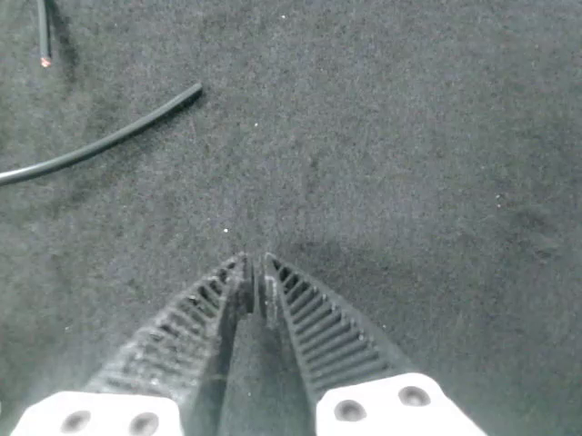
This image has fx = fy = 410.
<question>How long would a straight line from point 155,278 to point 115,213 be?
A) 0.055 metres
B) 0.025 metres</question>
<answer>B</answer>
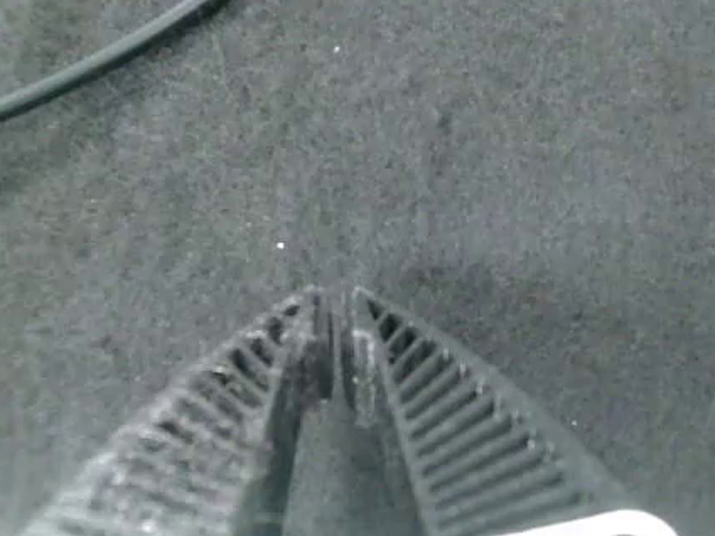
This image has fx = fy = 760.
<question>How long would a straight line from point 223,265 to point 238,246 be (m)?</question>
<answer>0.004 metres</answer>
